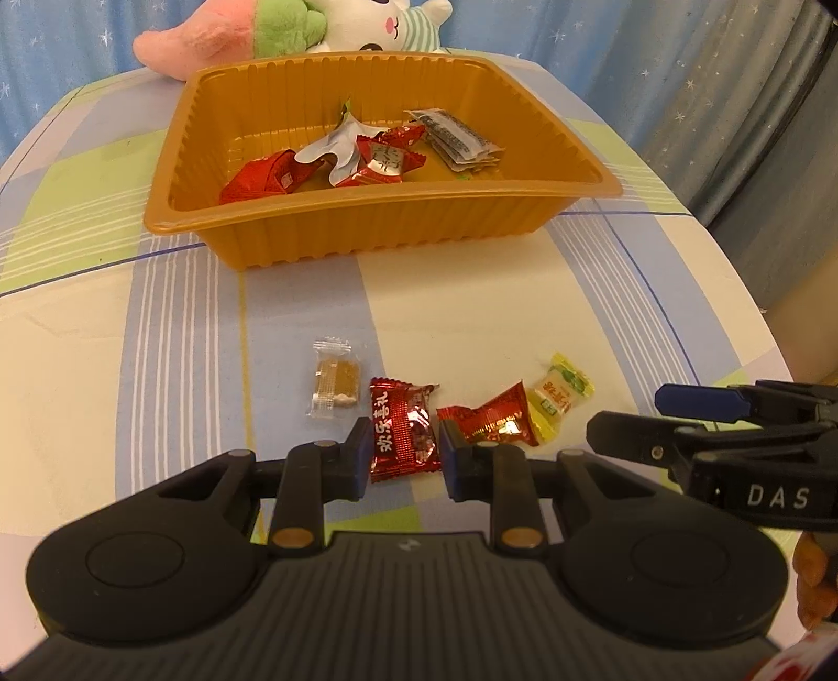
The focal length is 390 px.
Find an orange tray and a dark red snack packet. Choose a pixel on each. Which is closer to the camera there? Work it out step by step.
Orange tray: at (236, 114), depth ≈ 26.9 cm
Dark red snack packet: at (406, 445), depth ≈ 16.5 cm
Comparison: 16.5 < 26.9
Answer: dark red snack packet
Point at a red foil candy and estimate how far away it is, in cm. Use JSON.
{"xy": [272, 176], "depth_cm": 22.1}
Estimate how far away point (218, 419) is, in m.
0.172
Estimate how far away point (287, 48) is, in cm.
30.0
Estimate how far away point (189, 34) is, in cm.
23.5
